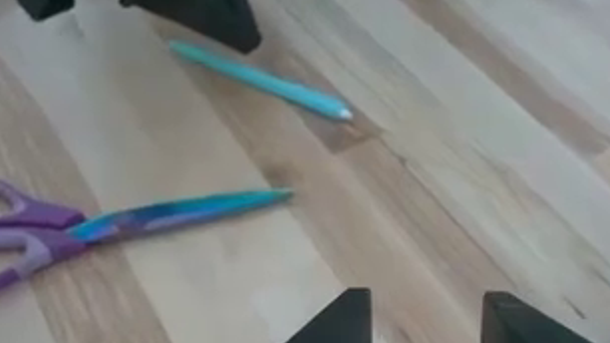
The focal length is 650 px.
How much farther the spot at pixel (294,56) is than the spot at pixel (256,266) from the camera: 115mm.
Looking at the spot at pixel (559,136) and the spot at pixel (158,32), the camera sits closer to the spot at pixel (559,136).
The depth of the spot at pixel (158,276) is 338mm.
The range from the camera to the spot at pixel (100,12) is 488mm.
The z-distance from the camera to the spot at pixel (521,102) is 426mm.
